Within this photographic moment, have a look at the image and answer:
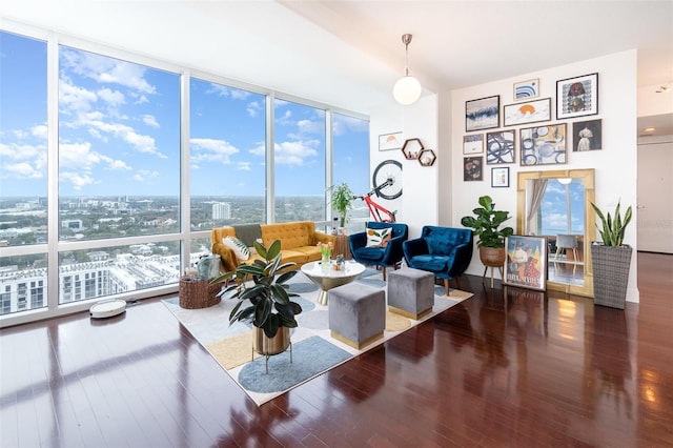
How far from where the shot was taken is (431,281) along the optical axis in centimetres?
376

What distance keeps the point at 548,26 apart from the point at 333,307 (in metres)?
3.79

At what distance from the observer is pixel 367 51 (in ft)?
12.3

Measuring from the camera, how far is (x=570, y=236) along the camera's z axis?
4594 millimetres

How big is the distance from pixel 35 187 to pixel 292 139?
387 cm

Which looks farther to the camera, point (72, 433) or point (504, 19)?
point (504, 19)

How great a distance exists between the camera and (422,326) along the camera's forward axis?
11.3ft

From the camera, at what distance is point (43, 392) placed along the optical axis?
230 cm

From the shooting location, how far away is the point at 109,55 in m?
4.14

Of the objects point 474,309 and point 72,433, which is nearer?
point 72,433

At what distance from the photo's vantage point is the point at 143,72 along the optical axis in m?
4.49

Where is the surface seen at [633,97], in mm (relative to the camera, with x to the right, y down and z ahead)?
(3751, -1600, 4047)

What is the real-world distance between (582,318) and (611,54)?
3416 millimetres

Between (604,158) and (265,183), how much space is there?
5.13m

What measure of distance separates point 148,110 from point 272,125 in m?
1.98

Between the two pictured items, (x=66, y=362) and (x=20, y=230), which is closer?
(x=66, y=362)

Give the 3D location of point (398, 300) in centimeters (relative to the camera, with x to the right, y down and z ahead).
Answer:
(72, 89, 374)

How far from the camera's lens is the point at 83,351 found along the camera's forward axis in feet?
9.53

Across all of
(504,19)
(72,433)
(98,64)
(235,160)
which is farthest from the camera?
(235,160)

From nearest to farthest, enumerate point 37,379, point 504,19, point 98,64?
1. point 37,379
2. point 504,19
3. point 98,64

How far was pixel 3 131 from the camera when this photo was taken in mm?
3523

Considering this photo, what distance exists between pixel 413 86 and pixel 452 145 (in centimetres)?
244

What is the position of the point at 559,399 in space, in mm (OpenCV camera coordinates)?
(1532, 1200, 2197)
